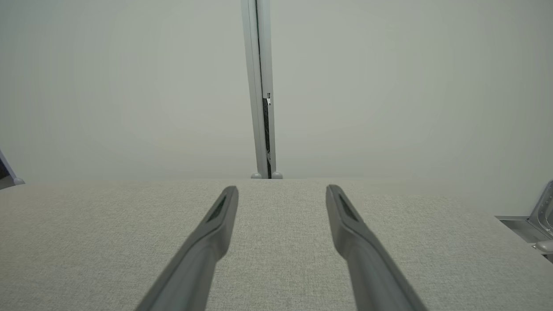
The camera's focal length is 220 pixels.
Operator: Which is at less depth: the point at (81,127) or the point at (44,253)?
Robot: the point at (44,253)
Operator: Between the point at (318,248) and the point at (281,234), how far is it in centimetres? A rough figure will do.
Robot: 5 cm
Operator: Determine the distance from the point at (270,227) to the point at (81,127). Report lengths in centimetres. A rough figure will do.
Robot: 80 cm
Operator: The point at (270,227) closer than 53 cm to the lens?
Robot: yes
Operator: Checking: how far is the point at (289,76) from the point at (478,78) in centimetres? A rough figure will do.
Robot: 53 cm
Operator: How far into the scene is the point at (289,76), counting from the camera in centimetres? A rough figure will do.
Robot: 65 cm
